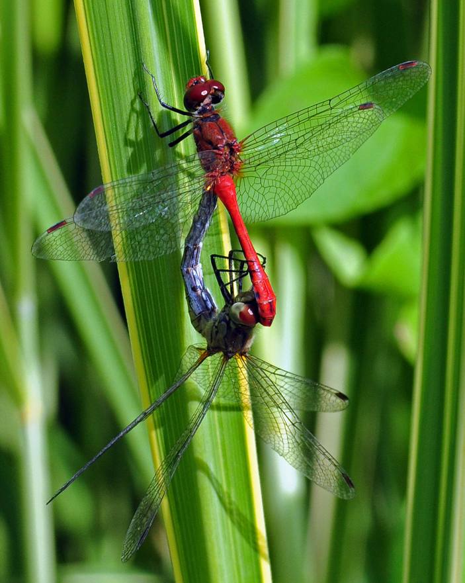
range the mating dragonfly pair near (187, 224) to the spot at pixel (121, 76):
2.0 cm
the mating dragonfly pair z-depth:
9.7 cm
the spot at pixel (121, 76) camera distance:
8.6 cm
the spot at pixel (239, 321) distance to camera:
9.8 cm
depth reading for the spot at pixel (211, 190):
10.1 cm
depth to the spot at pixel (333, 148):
10.2 cm
